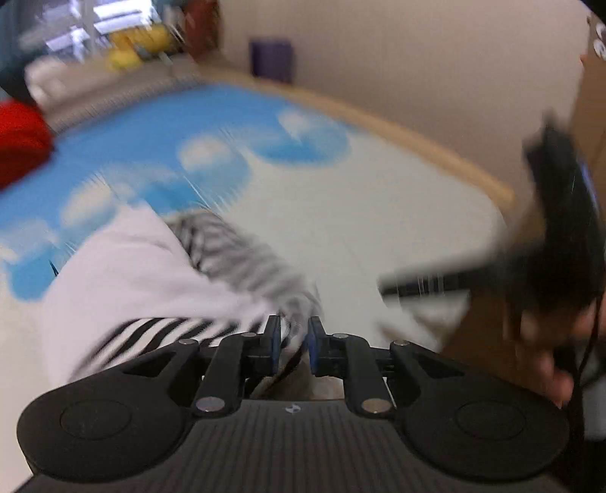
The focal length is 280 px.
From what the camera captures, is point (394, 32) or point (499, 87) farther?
point (394, 32)

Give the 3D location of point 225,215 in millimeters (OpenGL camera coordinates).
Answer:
(-112, 61, -427)

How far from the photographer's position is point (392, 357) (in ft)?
0.294

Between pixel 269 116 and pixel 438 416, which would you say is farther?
pixel 269 116

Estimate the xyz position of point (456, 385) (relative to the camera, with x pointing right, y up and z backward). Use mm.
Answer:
(43, -35, -62)

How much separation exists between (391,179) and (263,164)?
0.263 metres

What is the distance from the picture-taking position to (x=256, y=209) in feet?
1.454

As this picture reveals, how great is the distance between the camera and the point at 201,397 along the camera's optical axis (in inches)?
2.43

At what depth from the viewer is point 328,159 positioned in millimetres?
586

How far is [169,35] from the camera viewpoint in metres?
1.018

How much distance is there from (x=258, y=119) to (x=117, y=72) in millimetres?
868

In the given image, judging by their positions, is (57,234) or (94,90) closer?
(57,234)

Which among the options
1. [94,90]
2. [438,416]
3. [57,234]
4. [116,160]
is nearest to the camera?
[438,416]

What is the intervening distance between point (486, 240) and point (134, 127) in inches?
39.04

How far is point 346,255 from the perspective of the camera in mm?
380

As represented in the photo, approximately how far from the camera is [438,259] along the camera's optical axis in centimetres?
38.5

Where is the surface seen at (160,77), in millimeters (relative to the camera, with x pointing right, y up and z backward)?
(-671, 871, -1064)

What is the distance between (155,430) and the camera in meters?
0.046

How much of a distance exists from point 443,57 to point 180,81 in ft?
3.955

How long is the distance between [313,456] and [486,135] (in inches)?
40.64

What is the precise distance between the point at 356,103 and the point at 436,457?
1242 millimetres

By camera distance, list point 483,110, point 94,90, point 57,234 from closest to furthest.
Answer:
point 57,234, point 483,110, point 94,90

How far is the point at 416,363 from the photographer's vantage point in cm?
7.8
